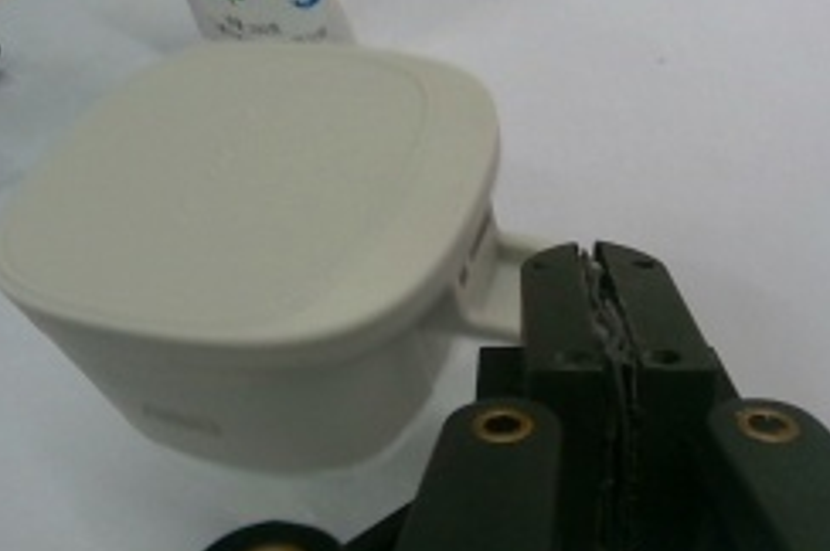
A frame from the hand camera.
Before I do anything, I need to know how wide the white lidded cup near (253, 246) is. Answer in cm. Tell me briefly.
For the white lidded cup near (253, 246), the width is 9.2cm.
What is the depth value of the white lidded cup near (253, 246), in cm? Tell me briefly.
The range from the camera to the white lidded cup near (253, 246) is 12.5cm.
